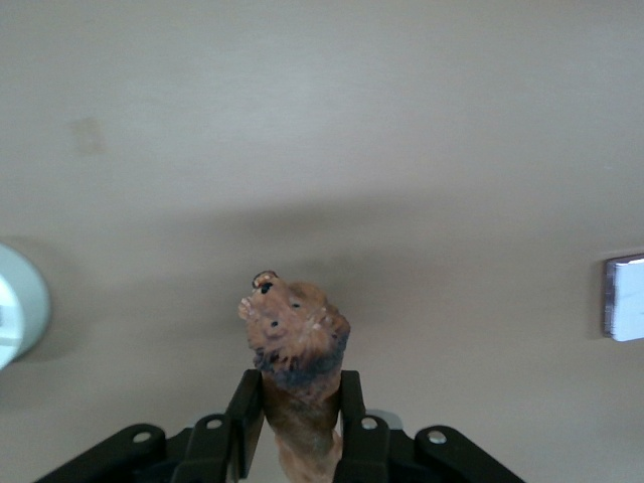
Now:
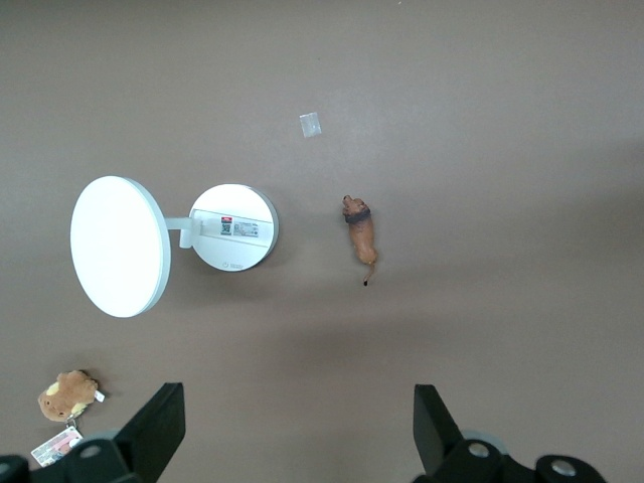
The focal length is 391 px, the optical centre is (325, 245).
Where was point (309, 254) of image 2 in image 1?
[104, 342]
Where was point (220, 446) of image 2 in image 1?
out of view
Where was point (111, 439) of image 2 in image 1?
on the gripper
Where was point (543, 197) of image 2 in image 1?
[442, 256]
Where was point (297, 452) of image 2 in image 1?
out of view
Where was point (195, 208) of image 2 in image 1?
out of view
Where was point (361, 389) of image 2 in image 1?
out of view
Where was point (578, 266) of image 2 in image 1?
[483, 343]
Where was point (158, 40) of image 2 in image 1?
out of view
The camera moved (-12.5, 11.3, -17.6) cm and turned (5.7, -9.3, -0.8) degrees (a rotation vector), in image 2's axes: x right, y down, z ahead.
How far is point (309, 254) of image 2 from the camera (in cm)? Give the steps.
In image 1: (104, 342)
Lens distortion: small
Without the rotation = (104, 342) rotated by (-5.7, 9.3, 0.8) degrees = (175, 373)
Shift in x = 175 - 309 = -134 px
Pixels from centre = 175 - 325 = -150 px
Depth = (focal length * move right - pixels from centre * move ahead) / shift = (391 * (-12.5) - (-150) * (-17.6)) / (-134) = (-4887.5 - 2640) / (-134) = -7527.5 / (-134) = 56.2 cm
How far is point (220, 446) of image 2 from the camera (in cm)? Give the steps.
In image 1: out of view, so can't triangulate
Depth ~ 60.4 cm
